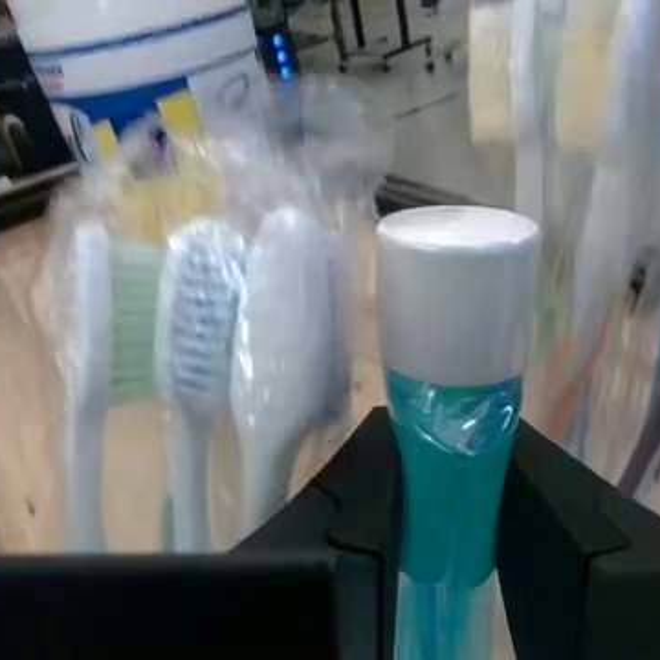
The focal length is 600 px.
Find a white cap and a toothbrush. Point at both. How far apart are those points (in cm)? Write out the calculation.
White cap: at (457, 250), depth ≈ 7.4 cm
Toothbrush: at (200, 281), depth ≈ 9.4 cm
Difference across the image ≈ 3.8 cm
Depth difference = 9.4 - 7.4 = 2.0 cm
Distance = √(difference across the image² + depth difference²) = √(3.8² + 2.0²) = 4.3 cm
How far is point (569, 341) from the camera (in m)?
0.135
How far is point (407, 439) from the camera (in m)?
0.086
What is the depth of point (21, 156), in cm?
139.9
